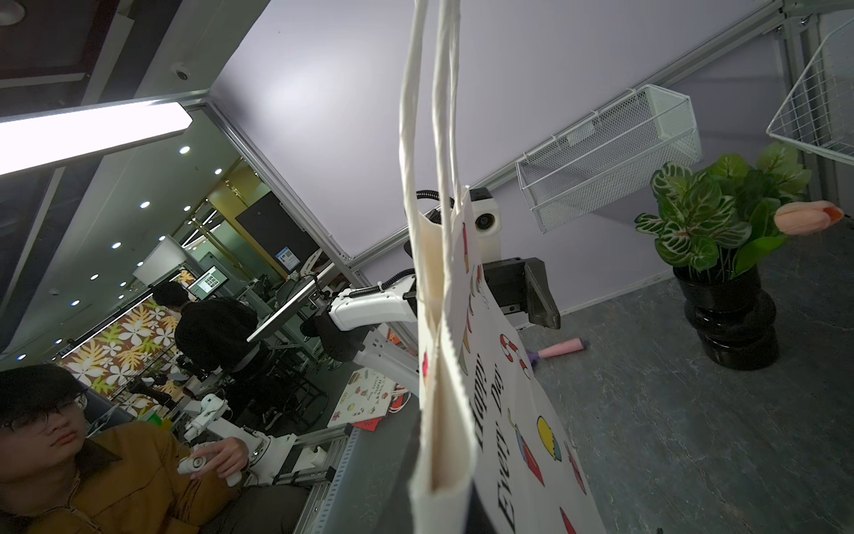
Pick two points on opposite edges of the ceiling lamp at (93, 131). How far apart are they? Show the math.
Actual size ≈ 7.9 cm
Endpoints: (89, 108), (97, 154)
Apparent size = √((97 − 89)² + (154 − 108)²) = 47 px
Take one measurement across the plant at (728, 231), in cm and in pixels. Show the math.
Actual size ≈ 14.7 cm
Endpoints: (716, 162), (737, 275)
Apparent size = √((737 − 716)² + (275 − 162)²) = 115 px
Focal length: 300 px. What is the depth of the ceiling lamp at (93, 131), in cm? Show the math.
Distance from the camera = focal length × actual size ÷ apparent size = 300 × 7.9 ÷ 47 = 50.4 cm
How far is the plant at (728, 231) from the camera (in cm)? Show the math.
Distance from the camera = focal length × actual size ÷ apparent size = 300 × 14.7 ÷ 115 = 38.3 cm
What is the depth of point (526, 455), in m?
0.10
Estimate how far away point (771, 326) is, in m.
0.44
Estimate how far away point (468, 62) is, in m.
0.60
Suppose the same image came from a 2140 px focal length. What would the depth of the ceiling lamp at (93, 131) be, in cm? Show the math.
Distance from the camera = focal length × actual size ÷ apparent size = 2140 × 7.9 ÷ 47 = 359.7 cm
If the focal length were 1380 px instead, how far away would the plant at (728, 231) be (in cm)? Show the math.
Distance from the camera = focal length × actual size ÷ apparent size = 1380 × 14.7 ÷ 115 = 176.4 cm
